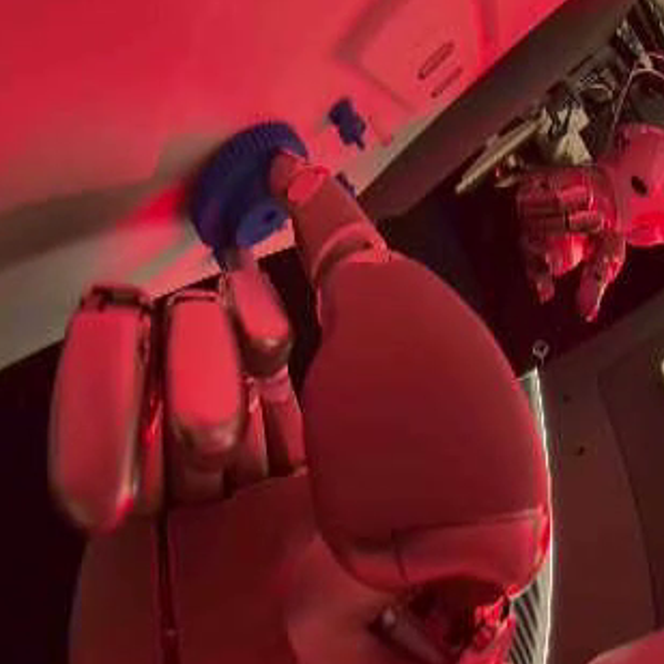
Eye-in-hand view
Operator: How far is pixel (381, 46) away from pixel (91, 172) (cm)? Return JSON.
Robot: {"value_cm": 10.7}
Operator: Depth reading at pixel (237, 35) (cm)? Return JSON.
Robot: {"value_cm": 6.0}
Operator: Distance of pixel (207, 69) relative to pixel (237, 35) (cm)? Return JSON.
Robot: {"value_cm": 1.2}
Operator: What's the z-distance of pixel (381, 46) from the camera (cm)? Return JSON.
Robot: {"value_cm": 9.0}
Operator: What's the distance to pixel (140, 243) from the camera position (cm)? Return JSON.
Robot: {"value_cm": 11.1}
